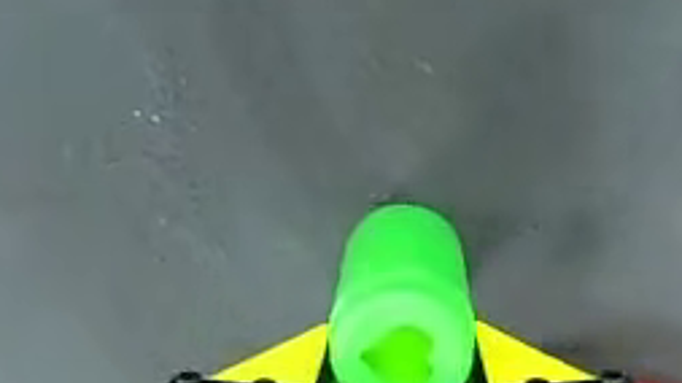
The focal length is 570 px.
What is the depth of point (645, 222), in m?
0.134
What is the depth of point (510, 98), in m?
0.134
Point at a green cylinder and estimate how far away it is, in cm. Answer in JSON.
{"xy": [405, 306], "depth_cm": 7.9}
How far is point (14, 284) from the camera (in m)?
0.128
